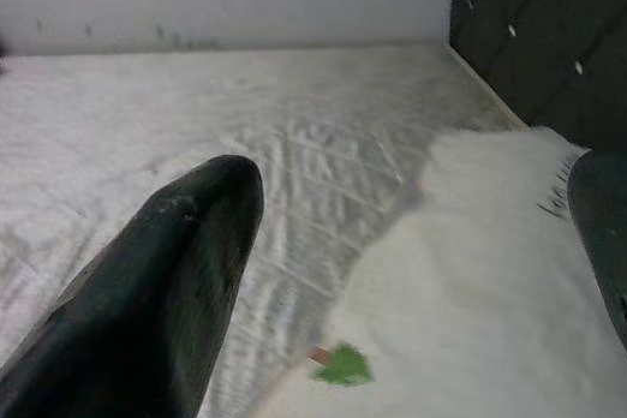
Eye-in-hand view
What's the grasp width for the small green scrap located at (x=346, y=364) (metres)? ~0.040 m
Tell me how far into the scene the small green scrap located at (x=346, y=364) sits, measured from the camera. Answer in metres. ~0.374 m
